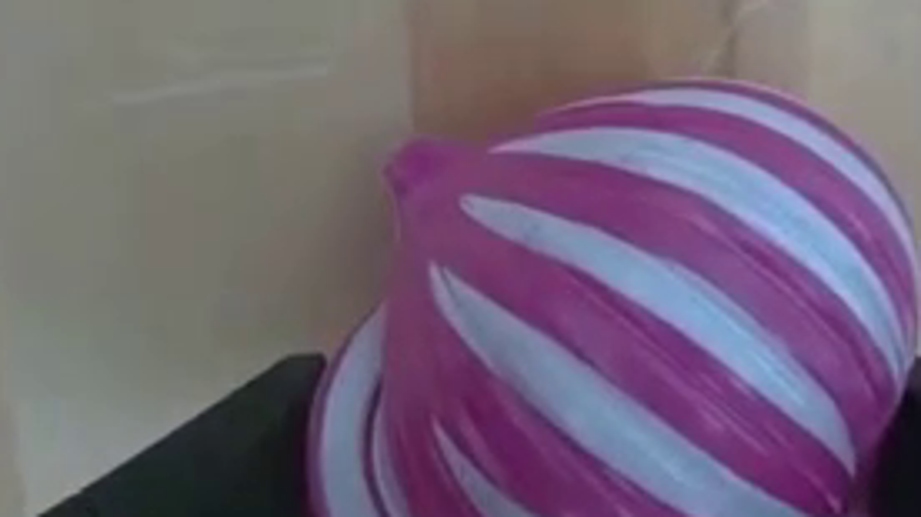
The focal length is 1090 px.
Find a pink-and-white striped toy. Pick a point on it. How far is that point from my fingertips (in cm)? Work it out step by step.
Where the fingertips would meet: at (596, 393), depth: about 10.9 cm
Pink-and-white striped toy: at (615, 391), depth: about 7.9 cm
Ahead = object depth - fingertip depth = 7.9 - 10.9 = -3.0 cm
Right of the fingertips: about -0.2 cm
Down from the fingertips: about -0.5 cm
Distance = sqrt(ahead^2 + right^2 + down^2) = sqrt((-3.0)^2 + (-0.2)^2 + (-0.5)^2) = 3.0 cm
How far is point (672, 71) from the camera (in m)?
0.117
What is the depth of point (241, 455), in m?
0.081
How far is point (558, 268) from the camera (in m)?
0.081
